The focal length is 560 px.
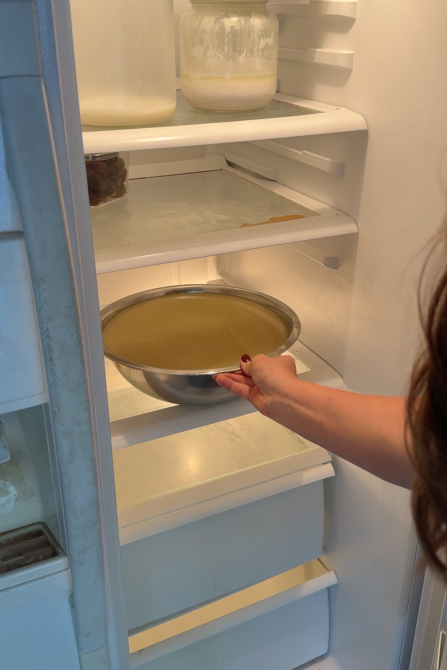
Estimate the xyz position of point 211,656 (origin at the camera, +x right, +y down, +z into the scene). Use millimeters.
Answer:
(-26, 692, 1205)

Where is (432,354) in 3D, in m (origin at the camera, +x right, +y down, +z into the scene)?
(0.17, 0.02, 0.45)

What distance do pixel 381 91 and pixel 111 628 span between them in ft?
2.96

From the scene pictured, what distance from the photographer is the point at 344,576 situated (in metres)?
1.27

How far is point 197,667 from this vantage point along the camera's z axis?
1.19 m

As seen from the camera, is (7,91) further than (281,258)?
No

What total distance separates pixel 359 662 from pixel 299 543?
0.31m

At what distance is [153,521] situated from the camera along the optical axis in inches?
40.9

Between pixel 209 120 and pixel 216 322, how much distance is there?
0.36 m

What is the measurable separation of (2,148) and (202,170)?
959 millimetres

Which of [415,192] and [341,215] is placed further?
[341,215]

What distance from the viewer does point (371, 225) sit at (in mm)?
981

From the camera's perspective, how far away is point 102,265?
0.84 metres

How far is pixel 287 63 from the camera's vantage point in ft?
3.71

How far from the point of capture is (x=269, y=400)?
0.83 m

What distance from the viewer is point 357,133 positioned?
3.16ft

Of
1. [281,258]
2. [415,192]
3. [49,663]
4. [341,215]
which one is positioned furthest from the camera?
[281,258]

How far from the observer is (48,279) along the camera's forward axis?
500mm

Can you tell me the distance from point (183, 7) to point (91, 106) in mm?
488

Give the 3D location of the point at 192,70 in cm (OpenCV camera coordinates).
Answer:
(-5, -44, 94)

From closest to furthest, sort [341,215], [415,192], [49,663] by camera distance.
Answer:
[49,663] → [415,192] → [341,215]

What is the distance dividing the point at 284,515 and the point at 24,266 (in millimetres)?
891

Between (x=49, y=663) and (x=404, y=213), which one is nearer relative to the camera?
(x=49, y=663)
